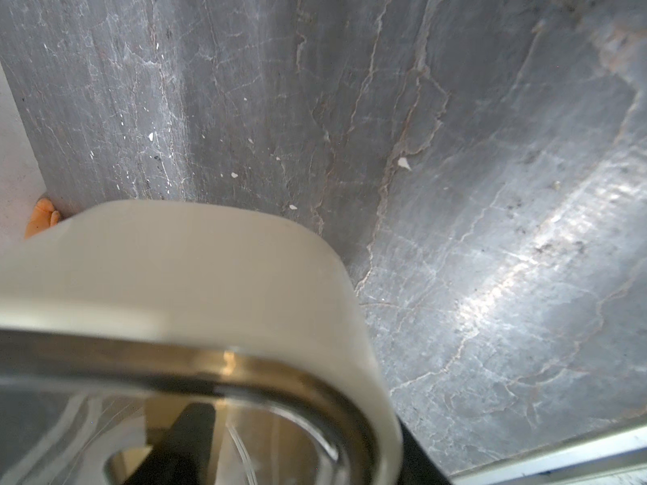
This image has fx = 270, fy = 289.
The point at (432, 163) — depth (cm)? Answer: 14.1 centimeters
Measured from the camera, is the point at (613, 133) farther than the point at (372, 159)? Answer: Nope
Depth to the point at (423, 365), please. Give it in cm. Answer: 19.9 centimeters
